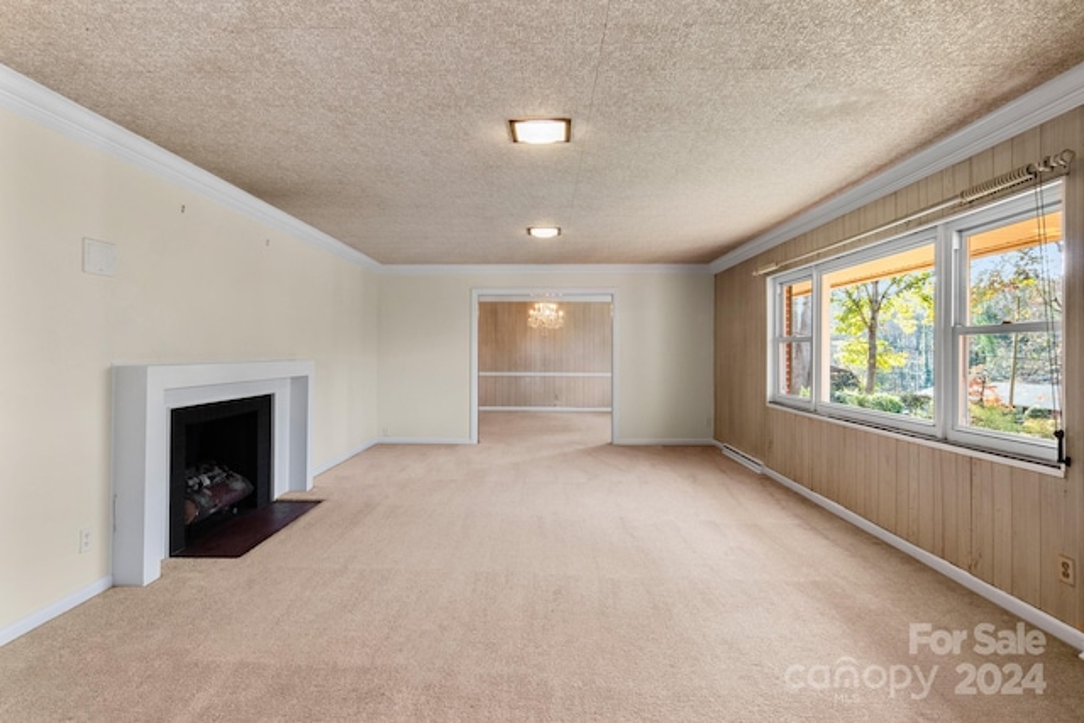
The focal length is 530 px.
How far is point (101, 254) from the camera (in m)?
2.605
